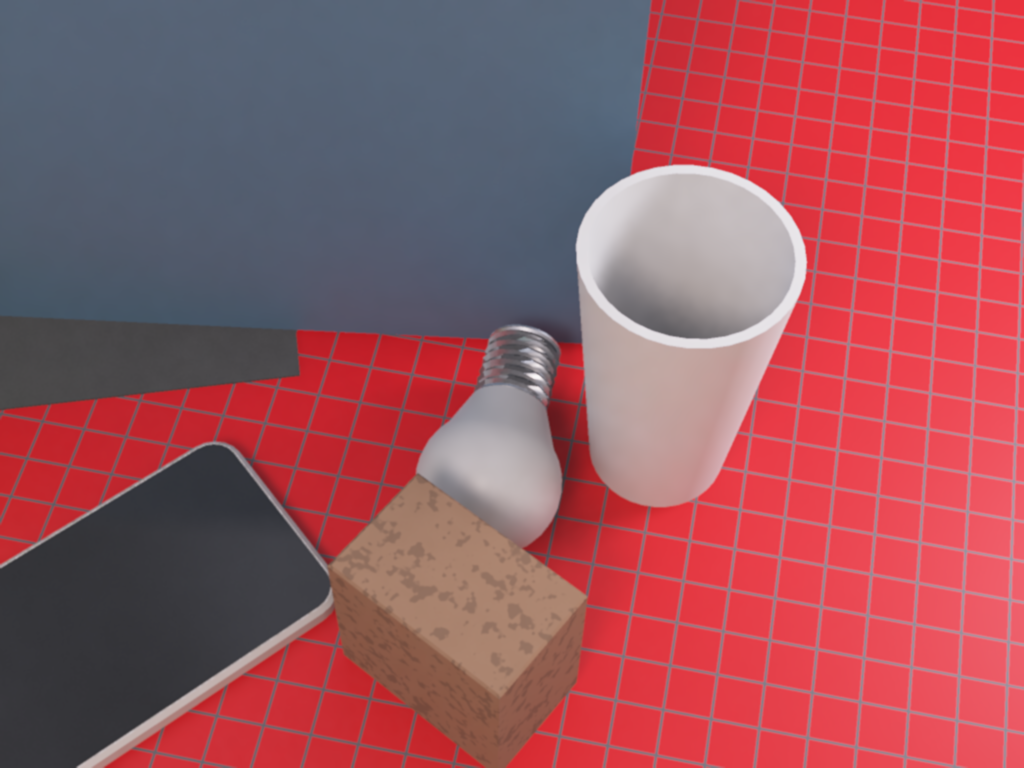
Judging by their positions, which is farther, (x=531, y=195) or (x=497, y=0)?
(x=531, y=195)

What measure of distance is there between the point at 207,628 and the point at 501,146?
177mm

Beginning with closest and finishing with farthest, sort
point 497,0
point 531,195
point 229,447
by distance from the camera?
1. point 497,0
2. point 531,195
3. point 229,447

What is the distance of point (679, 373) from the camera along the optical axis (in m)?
0.454

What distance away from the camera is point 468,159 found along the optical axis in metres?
0.492

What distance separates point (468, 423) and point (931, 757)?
0.581 feet

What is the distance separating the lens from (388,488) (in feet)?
1.775

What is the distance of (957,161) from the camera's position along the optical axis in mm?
624

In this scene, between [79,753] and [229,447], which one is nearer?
[79,753]

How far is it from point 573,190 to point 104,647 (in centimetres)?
20.6

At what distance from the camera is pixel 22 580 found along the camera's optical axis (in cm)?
51.1

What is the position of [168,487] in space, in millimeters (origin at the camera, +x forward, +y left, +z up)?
(530, 115, -35)

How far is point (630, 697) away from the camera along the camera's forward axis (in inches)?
19.74

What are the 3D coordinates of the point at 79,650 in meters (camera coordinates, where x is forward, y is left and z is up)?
(0.499, 0.136, -0.084)

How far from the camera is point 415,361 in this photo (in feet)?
1.867

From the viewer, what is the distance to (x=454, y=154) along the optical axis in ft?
1.608

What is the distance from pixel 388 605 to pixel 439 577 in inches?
0.65
